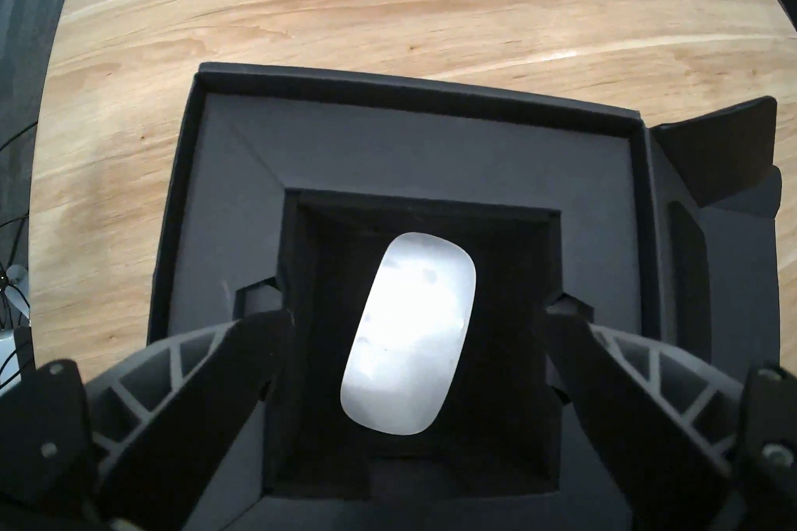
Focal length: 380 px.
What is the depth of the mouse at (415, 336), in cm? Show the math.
True span ≈ 5.7 cm
Endpoints: (360, 318), (461, 351)
Span in the image = sqrt((461 - 360)^2 + (351 - 318)^2) = 106 px
Distance from the camera = focal length * true span / span in the image = 380 * 5.7 / 106 = 20.4 cm
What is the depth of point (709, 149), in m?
0.200
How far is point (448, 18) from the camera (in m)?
0.357
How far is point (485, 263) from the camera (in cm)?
22.7
